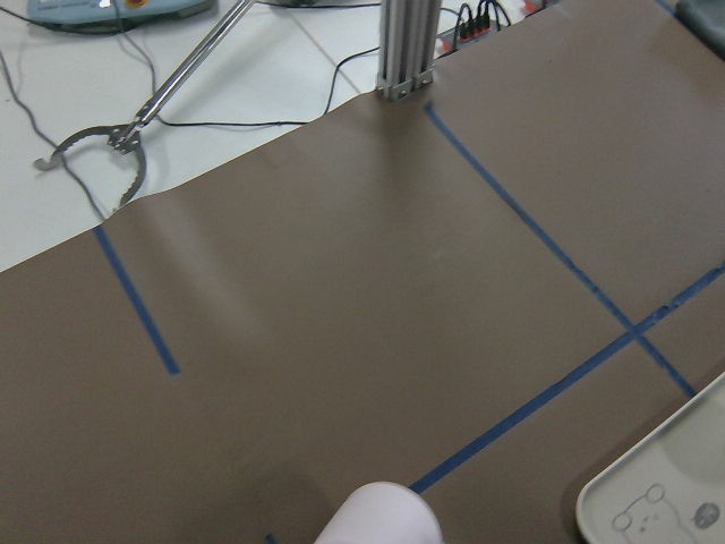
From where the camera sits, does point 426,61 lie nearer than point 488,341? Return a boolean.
False
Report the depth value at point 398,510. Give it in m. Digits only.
0.344
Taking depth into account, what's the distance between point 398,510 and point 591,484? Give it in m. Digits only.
0.212
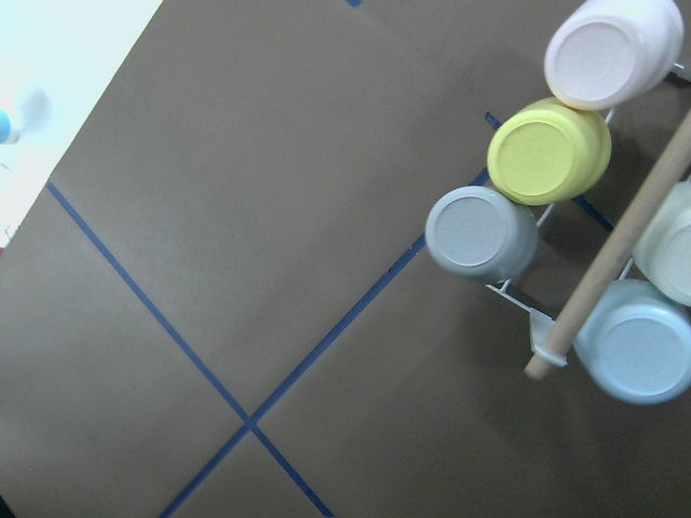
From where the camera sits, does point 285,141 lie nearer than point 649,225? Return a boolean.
False
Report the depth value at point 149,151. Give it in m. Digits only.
0.586
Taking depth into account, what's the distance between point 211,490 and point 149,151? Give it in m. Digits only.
0.401
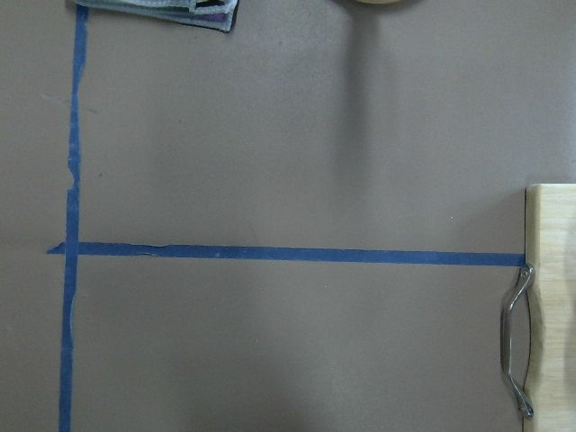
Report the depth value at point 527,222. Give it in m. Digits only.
0.326
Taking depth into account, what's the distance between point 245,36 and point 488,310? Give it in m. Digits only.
0.289
